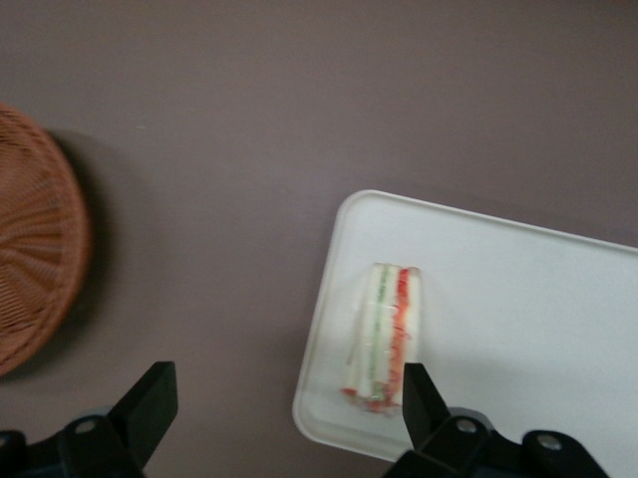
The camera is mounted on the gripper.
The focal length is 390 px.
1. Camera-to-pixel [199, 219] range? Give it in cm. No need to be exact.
About 42 cm.
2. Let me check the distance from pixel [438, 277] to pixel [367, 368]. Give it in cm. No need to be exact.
approx 12 cm
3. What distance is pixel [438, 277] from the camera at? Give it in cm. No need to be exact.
Roughly 40 cm from the viewpoint.
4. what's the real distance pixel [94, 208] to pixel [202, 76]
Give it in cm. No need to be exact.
They're about 19 cm apart.
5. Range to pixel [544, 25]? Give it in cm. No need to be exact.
It's about 40 cm away.
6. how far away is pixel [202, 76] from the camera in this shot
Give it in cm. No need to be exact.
43 cm from the camera.
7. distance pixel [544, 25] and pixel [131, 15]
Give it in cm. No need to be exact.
Best guess: 45 cm.
